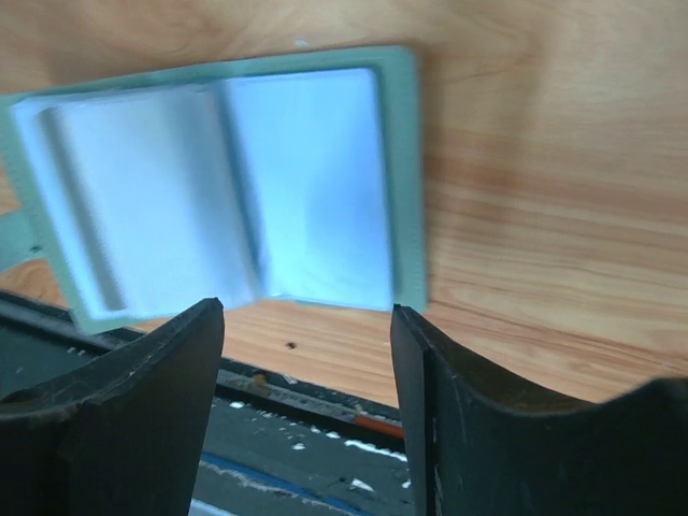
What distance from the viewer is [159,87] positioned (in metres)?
0.161

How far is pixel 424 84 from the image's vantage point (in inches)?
5.95

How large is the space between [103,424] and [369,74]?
0.410 feet

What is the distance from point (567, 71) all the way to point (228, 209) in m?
0.126

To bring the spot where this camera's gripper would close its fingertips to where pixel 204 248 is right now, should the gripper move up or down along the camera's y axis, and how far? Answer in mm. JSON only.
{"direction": "up", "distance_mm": 21}

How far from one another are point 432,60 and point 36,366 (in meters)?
0.325

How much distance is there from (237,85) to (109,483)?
0.132 meters

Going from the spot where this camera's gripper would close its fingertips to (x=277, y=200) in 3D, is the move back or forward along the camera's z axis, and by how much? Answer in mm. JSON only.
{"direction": "forward", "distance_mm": 31}

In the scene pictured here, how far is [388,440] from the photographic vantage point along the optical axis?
250mm

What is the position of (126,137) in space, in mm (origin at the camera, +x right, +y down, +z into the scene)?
(-78, -43, 161)

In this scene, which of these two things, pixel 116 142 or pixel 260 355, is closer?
pixel 116 142

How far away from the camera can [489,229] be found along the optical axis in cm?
17.0

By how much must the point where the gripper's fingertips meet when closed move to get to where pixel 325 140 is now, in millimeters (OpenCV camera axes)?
(6, -59, 16)

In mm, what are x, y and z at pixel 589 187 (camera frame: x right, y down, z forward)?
(80, -23, 153)

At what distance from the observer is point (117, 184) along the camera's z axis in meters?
0.169

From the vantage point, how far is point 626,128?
142 millimetres

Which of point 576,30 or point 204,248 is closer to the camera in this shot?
point 576,30

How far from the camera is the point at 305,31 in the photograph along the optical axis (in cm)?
15.3

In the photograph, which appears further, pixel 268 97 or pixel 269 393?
pixel 269 393

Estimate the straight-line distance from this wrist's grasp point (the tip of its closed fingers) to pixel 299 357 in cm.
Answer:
8.9

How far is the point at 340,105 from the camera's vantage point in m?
0.157

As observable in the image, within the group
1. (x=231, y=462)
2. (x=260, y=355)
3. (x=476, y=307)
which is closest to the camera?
(x=476, y=307)

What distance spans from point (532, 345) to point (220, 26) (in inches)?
6.69

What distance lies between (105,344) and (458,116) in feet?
0.829

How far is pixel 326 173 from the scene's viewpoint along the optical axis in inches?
6.75

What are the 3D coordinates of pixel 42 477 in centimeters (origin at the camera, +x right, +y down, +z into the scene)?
(-3.7, 2.7, 5.5)

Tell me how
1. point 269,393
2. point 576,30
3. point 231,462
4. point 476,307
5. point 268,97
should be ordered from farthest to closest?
point 231,462 → point 269,393 → point 476,307 → point 268,97 → point 576,30
